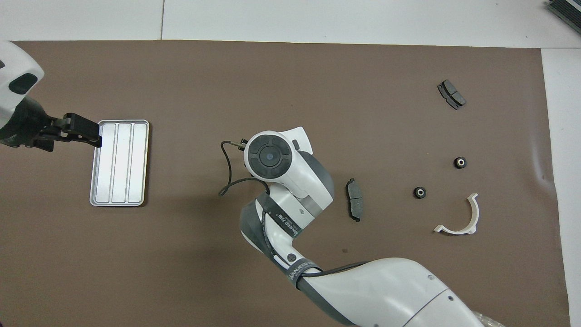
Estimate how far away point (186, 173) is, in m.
0.88
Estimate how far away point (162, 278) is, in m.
0.83
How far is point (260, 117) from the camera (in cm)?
89.4
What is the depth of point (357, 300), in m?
0.41
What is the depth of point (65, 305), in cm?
80.9
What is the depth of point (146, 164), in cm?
86.5
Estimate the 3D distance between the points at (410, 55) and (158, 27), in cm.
76.0
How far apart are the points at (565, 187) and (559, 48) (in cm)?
41.8
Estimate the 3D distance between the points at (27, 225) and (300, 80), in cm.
85.9
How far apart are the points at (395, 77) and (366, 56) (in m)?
0.11
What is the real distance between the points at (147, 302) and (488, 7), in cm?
130.8
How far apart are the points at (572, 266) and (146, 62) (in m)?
1.33
